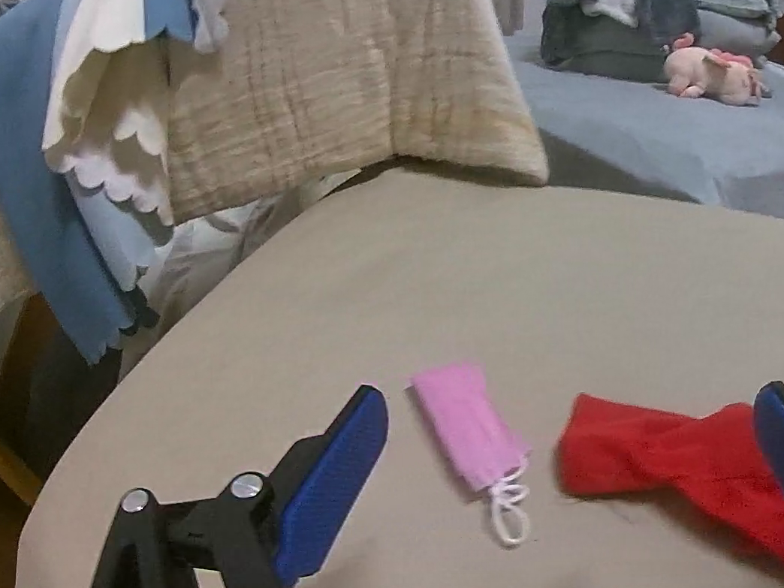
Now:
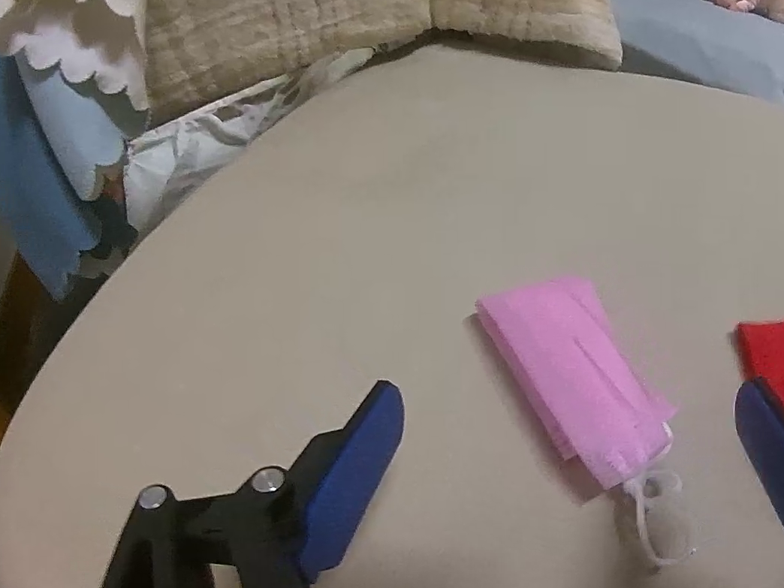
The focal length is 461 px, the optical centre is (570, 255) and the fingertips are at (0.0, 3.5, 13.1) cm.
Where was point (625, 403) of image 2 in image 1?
[490, 440]
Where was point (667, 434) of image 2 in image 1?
[520, 462]
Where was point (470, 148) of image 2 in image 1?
[415, 264]
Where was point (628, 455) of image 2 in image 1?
[490, 472]
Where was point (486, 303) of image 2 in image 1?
[416, 378]
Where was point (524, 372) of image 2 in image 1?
[435, 422]
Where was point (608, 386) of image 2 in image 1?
[481, 429]
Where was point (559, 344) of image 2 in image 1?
[454, 403]
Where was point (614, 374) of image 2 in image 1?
[487, 422]
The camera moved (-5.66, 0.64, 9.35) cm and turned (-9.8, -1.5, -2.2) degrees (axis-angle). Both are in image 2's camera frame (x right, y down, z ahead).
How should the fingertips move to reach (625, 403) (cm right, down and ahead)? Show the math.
Match in image 1: (490, 440)
Lens distortion: too large to triangulate
Estimated depth ≈ 14.7 cm
Right of the camera ≈ 1.8 cm
Down from the camera ≈ 4.9 cm
From the fingertips = (right, down, depth) − fingertips = (1.8, 4.9, 14.7) − (0.0, 3.5, 13.1) = (1.8, 1.4, 1.6) cm
If I closed now, would that point be between the fingertips? no
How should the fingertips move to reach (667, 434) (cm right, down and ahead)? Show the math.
Match in image 1: (520, 462)
Lens distortion: too large to triangulate
Estimated depth ≈ 14.6 cm
Right of the camera ≈ 3.3 cm
Down from the camera ≈ 6.1 cm
From the fingertips = (right, down, depth) − fingertips = (3.3, 6.1, 14.6) − (0.0, 3.5, 13.1) = (3.3, 2.6, 1.5) cm
If I closed now, would that point be between the fingertips? no
